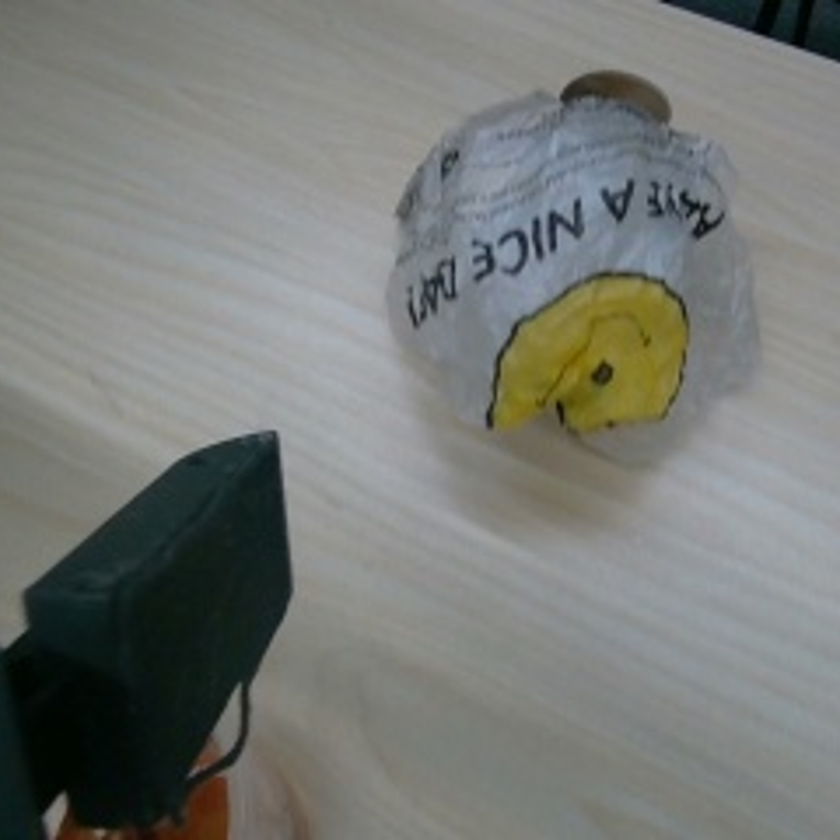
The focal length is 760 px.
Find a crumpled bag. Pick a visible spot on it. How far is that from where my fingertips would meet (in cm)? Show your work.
Where the fingertips would meet: pixel (584, 464), depth ≈ 11.2 cm
Crumpled bag: pixel (579, 278), depth ≈ 20.5 cm
Forward = object depth − fingertip depth = 20.5 − 11.2 = 9.3 cm
Right of the fingertips ≈ 0.6 cm
Down from the fingertips ≈ -4.5 cm
Distance = √(forward² + right² + down²) = √(9.3² + 0.6² + (-4.5)²) = 10.3 cm
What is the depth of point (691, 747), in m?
0.21
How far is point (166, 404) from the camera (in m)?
0.25
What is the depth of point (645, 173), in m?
0.22
